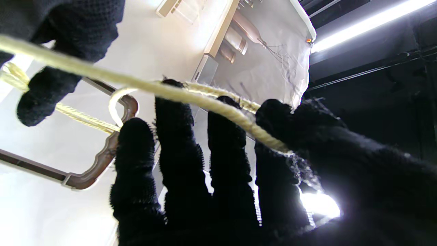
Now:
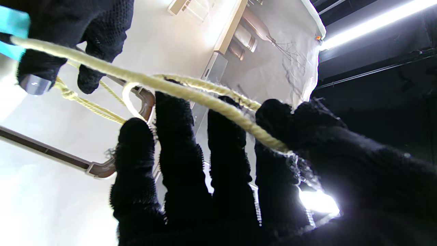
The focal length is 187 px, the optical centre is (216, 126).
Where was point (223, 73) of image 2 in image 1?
[213, 76]
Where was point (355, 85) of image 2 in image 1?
[346, 87]
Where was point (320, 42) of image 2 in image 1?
[310, 44]
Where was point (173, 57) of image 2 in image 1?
[162, 60]
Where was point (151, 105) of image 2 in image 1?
[134, 111]
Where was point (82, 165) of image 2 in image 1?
[58, 177]
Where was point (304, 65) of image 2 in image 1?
[294, 67]
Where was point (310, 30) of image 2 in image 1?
[300, 33]
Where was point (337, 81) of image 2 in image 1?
[328, 83]
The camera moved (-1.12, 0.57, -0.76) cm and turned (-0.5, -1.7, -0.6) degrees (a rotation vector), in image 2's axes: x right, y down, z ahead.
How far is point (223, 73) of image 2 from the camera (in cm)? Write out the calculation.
Match in image 1: (213, 76)
Lens distortion: small
With the camera's turn undone = (213, 76) rotated by (0.5, 1.7, 0.6) degrees = (219, 74)
Shift in x = 219 - 223 = -4 px, too small to triangulate
Depth ≈ 60.7 cm
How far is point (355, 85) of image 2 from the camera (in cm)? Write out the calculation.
Match in image 1: (346, 87)
Lens distortion: small
With the camera's turn undone = (346, 87) rotated by (0.5, 1.7, 0.6) degrees = (355, 86)
Shift in y = 86 - 85 = 1 px, too small to triangulate
Depth ≈ 156.7 cm
